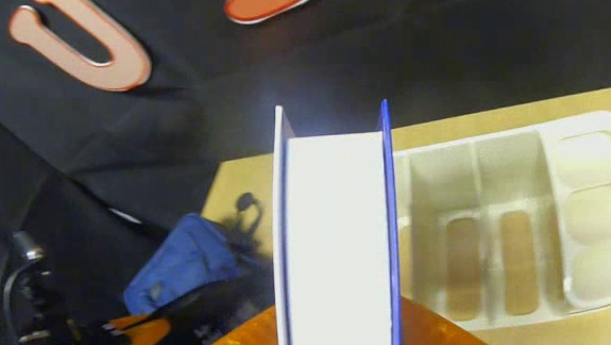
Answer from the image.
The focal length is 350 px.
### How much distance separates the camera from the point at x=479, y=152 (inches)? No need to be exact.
about 16 in

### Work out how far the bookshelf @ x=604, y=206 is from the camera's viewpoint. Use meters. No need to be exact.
about 0.28 m

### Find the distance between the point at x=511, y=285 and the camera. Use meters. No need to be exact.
about 0.41 m

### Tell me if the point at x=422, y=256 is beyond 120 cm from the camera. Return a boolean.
false

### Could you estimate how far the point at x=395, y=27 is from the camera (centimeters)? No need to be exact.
about 43 cm

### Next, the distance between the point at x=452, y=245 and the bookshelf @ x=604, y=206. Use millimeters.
about 258 mm

